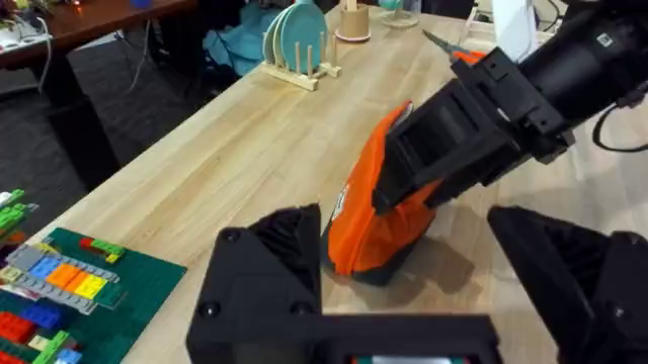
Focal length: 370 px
- the surface at [590, 131] z distance from camera: 22.0 inches
- farther one between the surface at [507, 184] and the surface at [131, 340]: The surface at [507, 184]
- the bag near [369, 229] depth: 12.6 inches
- estimated depth of the surface at [125, 310]: 12.9 inches
